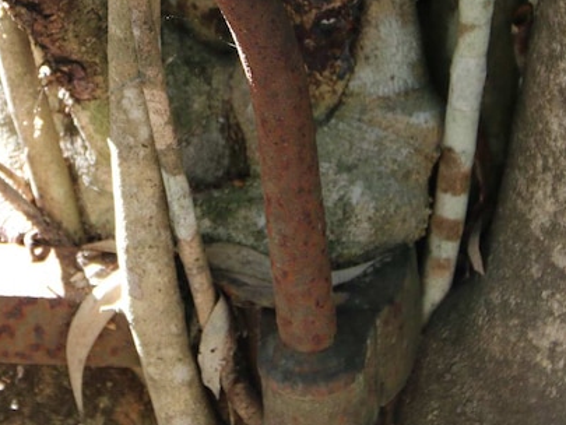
Looking at this photo, what's the depth of the rusted pipe joint at (x=343, y=373)? Give it in meters.
Answer: 0.892m.
What's the depth of the dry leaf at (x=91, y=327) in this frame? Give it in meters.
Answer: 0.978m.
distance from camera to the thin branch at (x=468, y=3)? Give it in meters.
Answer: 0.946m.
how far between the thin branch at (x=468, y=3) and the dry leaf at (x=91, y=327)
Give it in meters.
Answer: 0.237m.
